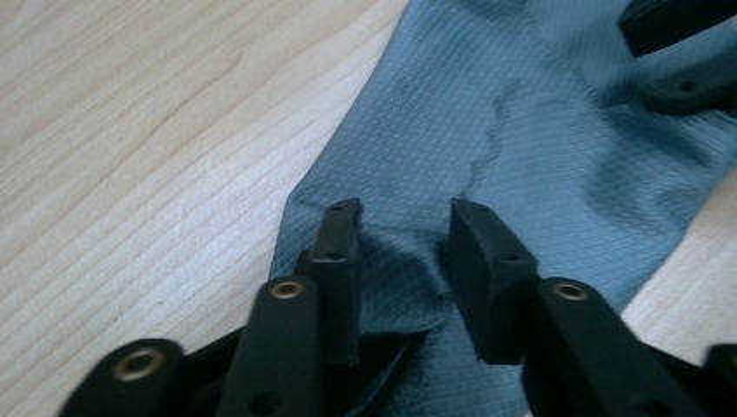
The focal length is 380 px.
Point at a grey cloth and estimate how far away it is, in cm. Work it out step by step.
Pixel: (497, 119)
Opposite edges: (360, 97), (648, 276)
Size in pixels = sqrt((648 - 360)**2 + (276 - 97)**2) = 339 px
Actual size ~ 11.6 cm
Depth = focal length * actual size / size in pixels = 380 * 11.6 / 339 = 13.0 cm
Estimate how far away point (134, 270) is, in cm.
13.1
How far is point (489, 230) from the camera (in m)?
0.084
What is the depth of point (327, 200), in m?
0.121
